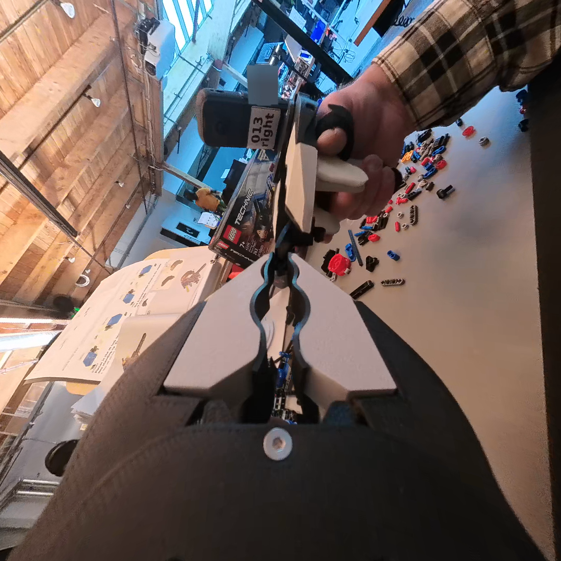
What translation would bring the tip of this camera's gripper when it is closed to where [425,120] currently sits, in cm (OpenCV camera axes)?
(13.2, -13.0, 6.2)

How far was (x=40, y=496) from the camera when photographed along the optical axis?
186.54 inches

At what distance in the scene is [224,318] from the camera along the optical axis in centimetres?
8.6

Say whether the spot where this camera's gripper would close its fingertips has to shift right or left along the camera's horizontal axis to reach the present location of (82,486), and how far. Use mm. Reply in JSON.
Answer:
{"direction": "left", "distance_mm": 39}

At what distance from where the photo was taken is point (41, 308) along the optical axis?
436.6 centimetres

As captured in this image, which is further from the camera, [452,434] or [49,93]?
[49,93]

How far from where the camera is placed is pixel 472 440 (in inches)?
2.09

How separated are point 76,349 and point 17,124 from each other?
4.033 meters

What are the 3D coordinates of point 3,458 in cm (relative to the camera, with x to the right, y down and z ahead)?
(-563.9, 360.8, 478.4)

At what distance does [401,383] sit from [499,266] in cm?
19.5

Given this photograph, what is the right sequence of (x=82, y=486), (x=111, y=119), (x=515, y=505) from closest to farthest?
(x=82, y=486)
(x=515, y=505)
(x=111, y=119)

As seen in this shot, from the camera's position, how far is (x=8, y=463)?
4811mm

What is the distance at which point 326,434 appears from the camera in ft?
0.166

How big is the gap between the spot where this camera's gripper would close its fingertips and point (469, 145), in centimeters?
27.8

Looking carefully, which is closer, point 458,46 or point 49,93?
point 458,46

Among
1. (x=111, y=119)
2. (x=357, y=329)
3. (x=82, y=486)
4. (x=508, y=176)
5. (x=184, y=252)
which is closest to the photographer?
(x=82, y=486)

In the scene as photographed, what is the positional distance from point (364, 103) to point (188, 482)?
0.850 feet

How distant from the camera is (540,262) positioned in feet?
0.515

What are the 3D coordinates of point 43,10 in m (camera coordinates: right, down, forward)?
(-2.626, -2.987, 2.603)

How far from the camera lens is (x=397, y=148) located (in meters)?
0.223

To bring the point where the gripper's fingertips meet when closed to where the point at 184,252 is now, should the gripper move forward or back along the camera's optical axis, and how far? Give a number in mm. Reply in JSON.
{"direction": "forward", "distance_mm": 407}

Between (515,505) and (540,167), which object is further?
(540,167)

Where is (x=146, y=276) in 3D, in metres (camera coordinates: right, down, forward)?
(-0.304, -0.009, 0.535)

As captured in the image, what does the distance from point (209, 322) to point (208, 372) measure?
2.1 cm

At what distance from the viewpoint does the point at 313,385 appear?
0.069m

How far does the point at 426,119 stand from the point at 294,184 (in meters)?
0.160

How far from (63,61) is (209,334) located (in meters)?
4.973
